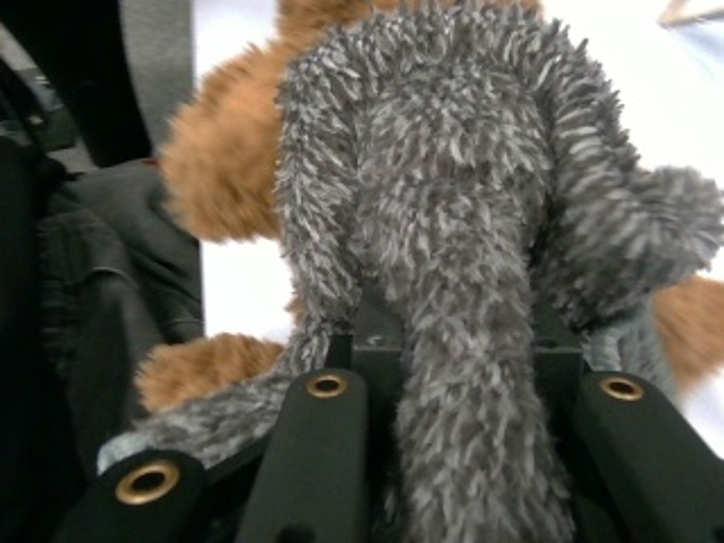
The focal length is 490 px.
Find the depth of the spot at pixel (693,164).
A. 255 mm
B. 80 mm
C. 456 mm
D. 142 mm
A.
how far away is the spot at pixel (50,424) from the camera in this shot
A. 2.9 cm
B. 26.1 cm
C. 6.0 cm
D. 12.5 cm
B.
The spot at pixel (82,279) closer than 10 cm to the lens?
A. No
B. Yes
A.
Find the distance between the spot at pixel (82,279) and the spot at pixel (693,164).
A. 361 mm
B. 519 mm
A.
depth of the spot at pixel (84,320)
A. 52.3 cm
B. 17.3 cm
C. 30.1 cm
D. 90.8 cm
C.
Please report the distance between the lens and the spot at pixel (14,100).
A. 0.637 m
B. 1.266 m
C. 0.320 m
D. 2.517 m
B.
